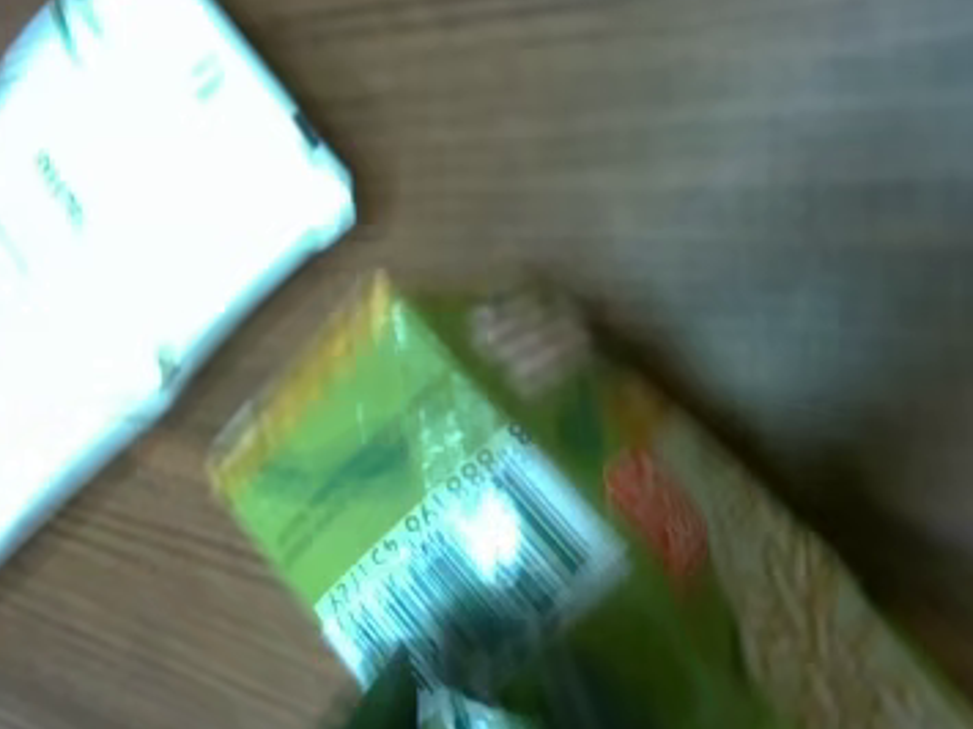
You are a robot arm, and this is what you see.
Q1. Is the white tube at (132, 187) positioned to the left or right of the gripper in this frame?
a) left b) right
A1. a

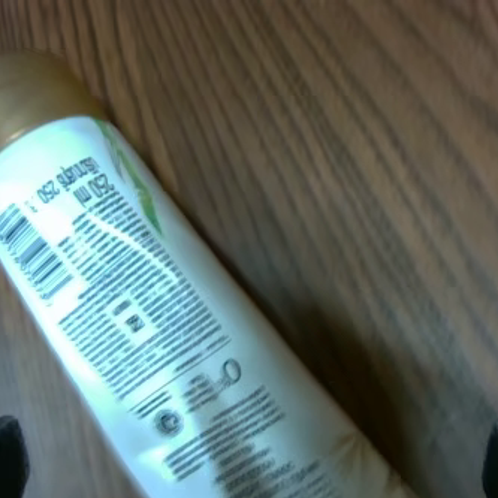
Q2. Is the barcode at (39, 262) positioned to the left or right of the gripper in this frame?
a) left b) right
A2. a

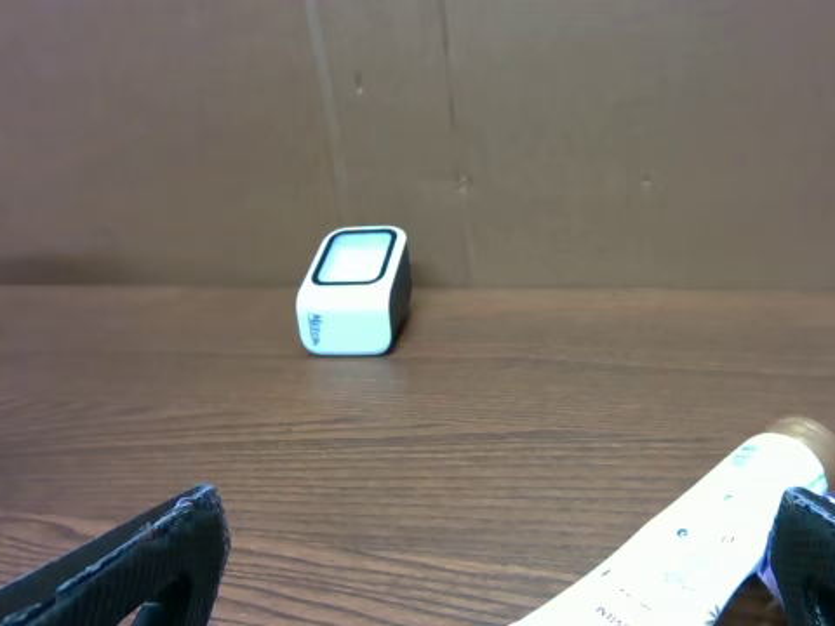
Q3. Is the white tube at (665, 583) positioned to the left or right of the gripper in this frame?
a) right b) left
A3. a

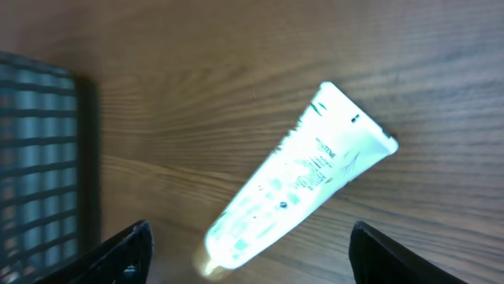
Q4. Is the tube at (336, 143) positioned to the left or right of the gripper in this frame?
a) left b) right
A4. b

